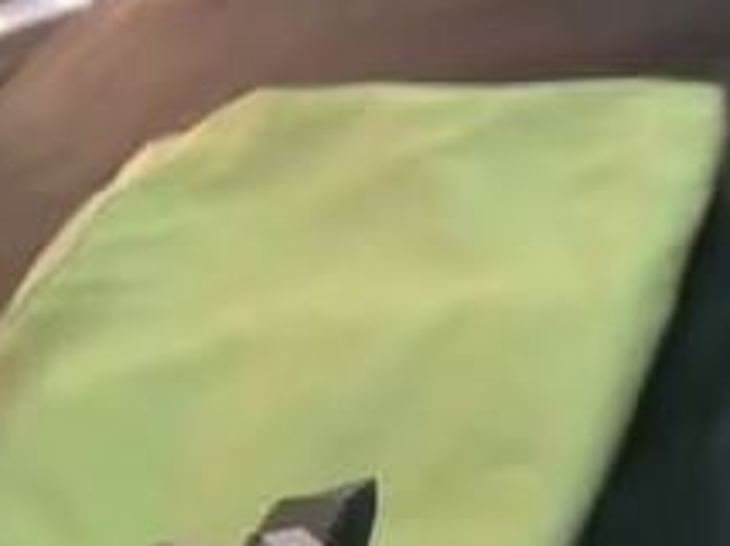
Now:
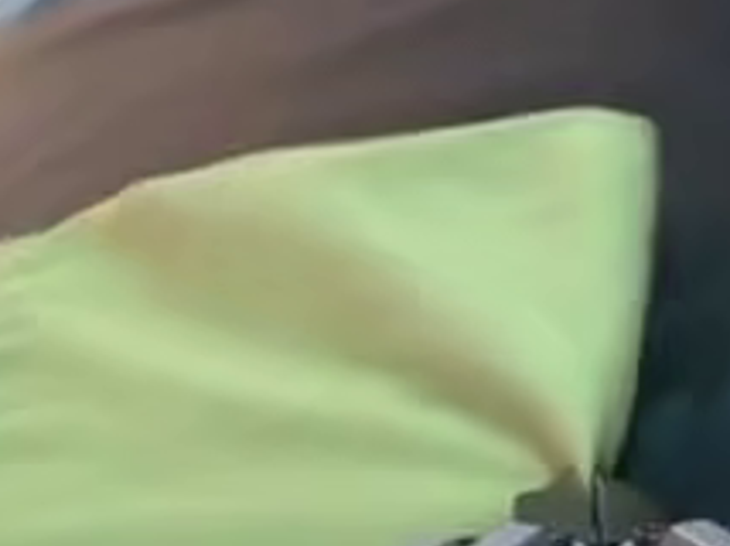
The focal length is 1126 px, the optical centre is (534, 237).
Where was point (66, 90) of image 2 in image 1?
[239, 30]
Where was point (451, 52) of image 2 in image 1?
out of view
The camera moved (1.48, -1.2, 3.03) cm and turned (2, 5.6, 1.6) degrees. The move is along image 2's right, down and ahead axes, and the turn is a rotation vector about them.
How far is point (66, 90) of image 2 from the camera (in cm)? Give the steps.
Same point in image 1: (239, 30)
Lens distortion: small
Corrected for the turn = (239, 30) rotated by (-2, -5.6, -1.6) degrees = (115, 75)
Shift in x = 115 - 66 = 49 px
Pixels from centre = 115 - 534 = -419 px
Depth = (focal length · move right - pixels from centre · move ahead) / shift = (1126 · 1.48 - (-419) · 3.03) / 49 = (1666.48 - (-1269.57)) / 49 = 2936.05 / 49 = 59.9 cm
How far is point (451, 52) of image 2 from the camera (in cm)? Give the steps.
Same point in image 1: out of view, so can't triangulate
Estimated depth ≈ 43.2 cm
